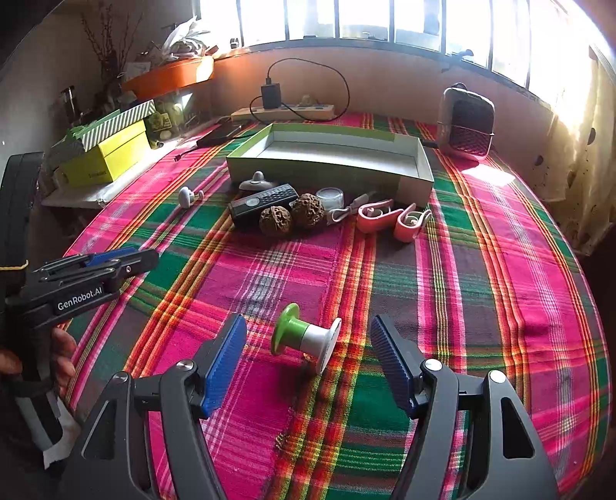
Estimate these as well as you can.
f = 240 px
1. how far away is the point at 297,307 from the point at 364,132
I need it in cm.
30.6
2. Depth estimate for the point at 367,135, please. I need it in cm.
32.4
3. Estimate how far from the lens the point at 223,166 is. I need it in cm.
32.7
